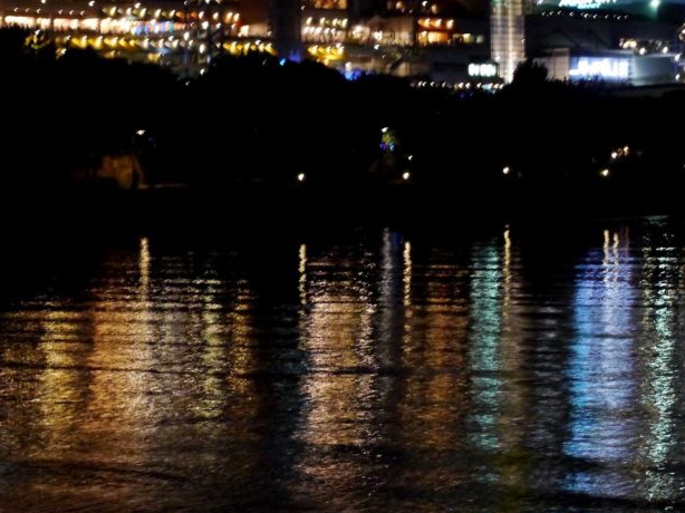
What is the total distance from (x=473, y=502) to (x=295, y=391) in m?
6.44

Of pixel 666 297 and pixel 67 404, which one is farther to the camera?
pixel 666 297

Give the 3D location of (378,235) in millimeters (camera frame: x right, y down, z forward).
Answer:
(1373, -782, 59708)

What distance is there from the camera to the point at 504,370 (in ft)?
67.7

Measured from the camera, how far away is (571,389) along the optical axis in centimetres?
1891

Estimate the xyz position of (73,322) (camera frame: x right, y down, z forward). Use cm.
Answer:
(-466, 115, 2697)

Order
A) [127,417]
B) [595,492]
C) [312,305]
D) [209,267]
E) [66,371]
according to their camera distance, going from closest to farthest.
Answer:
1. [595,492]
2. [127,417]
3. [66,371]
4. [312,305]
5. [209,267]

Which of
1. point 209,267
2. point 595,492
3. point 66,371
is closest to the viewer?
point 595,492

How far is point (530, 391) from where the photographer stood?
1877 centimetres

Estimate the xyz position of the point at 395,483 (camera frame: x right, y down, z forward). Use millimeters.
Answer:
(454, 1948, 13469)

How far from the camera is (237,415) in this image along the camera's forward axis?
17237 mm

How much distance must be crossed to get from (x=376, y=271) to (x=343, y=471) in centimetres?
2577

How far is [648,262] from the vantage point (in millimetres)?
42678

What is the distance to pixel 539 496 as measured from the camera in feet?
42.2

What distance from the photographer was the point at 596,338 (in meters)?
24.4

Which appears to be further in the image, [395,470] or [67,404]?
[67,404]

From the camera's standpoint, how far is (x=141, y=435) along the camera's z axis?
52.3 feet

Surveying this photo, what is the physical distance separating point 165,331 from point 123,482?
12.0 meters

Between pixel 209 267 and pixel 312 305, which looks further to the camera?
pixel 209 267

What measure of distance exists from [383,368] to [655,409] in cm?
464

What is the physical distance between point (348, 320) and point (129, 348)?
17.1 feet

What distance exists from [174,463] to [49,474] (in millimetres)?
1180

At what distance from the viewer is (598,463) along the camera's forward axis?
14.2 metres
